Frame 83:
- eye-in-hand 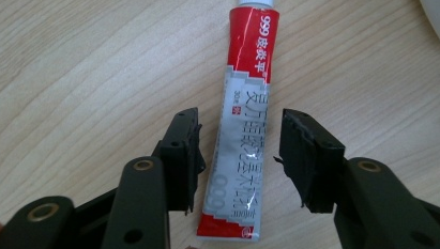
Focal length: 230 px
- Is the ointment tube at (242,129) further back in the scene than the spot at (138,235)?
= Yes.
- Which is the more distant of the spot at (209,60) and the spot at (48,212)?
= spot at (209,60)
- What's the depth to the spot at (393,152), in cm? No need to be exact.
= 12
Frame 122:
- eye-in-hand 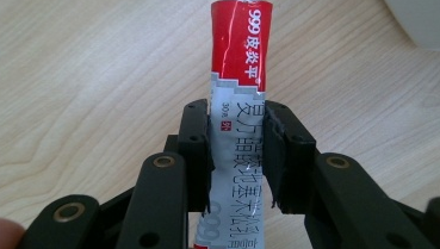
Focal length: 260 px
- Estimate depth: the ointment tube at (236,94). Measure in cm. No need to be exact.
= 9
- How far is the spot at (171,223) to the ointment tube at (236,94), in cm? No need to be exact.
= 5
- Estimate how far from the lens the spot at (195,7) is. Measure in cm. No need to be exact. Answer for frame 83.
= 11
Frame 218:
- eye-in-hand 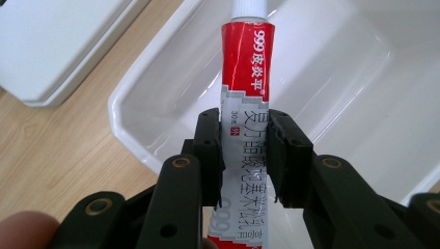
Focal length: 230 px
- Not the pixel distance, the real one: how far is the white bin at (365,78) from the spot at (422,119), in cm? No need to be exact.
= 8
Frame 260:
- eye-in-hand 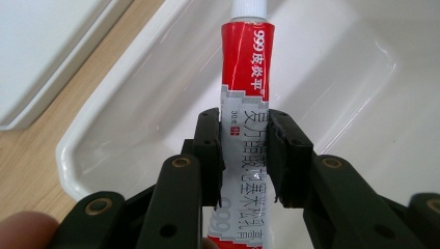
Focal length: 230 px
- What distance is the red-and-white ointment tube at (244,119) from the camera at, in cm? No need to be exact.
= 10
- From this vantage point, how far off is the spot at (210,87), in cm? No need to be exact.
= 22
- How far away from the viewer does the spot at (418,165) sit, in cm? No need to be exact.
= 16
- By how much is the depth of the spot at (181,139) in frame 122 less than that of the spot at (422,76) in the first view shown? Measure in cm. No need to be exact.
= 4
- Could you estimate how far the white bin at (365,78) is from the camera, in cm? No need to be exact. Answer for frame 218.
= 25
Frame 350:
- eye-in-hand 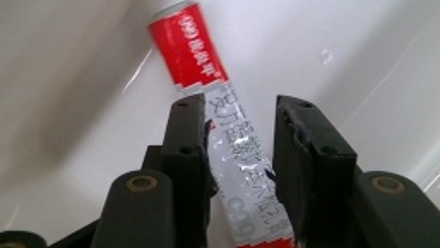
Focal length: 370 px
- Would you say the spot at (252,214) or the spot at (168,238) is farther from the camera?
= spot at (252,214)
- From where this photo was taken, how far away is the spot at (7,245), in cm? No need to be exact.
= 6
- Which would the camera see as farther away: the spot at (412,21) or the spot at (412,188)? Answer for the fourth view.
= spot at (412,21)
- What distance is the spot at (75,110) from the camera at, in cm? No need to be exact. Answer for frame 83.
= 12
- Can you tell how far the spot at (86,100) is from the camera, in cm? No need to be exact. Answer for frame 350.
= 15
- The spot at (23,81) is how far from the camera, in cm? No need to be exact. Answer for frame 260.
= 19
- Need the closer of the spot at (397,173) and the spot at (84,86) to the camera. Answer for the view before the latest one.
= spot at (397,173)
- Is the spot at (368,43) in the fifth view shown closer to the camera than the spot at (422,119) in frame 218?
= Yes.
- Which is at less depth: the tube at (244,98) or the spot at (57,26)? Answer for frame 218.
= tube at (244,98)
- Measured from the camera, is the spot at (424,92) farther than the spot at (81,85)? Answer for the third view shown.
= No.
